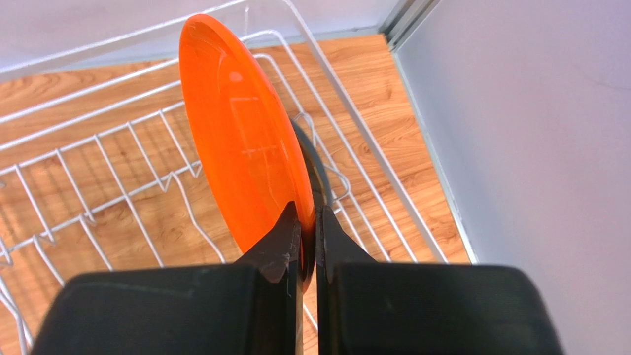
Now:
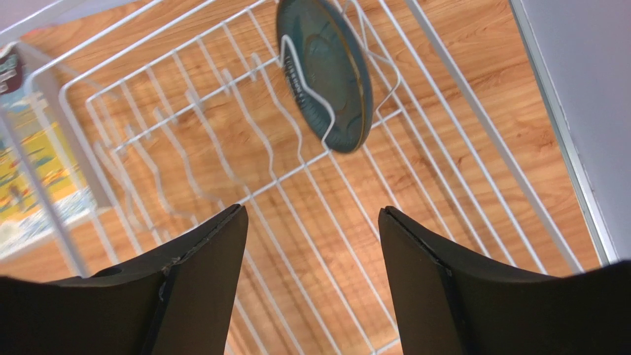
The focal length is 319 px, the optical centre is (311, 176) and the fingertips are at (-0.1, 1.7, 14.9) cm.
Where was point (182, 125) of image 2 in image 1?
[97, 222]
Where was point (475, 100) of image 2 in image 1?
[406, 195]
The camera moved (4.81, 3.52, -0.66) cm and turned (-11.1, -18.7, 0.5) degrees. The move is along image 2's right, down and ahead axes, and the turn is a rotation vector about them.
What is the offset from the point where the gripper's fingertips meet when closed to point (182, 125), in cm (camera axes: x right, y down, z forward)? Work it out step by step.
Same point in image 1: (97, 222)
Lens distortion: small
Corrected for the turn = (97, 222) rotated by (11.1, 18.7, -0.5) degrees = (226, 158)
Disparity in x = 226 - 182 = 44 px
Pixels from centre = 226 - 311 = -85 px
Depth = (focal length × move right - pixels from centre × move ahead) / disparity = (319 × 4.81 - (-85) × (-0.66)) / 44 = (1534.39 - 56.1) / 44 = 1478.29 / 44 = 33.6 cm
Right of the camera = (x - centre x) × depth / focal length = (182 - 311) × 33.6 / 319 = -13.6 cm
Down from the camera = (y - centre y) × depth / focal length = (125 - 176) × 33.6 / 319 = -5.4 cm
Offset = (right, down, depth) - fingertips = (-13.6, -5.4, 33.6) - (-0.1, 1.7, 14.9) = (-13.5, -7.1, 18.7) cm
Is that point where the fingertips would close? no
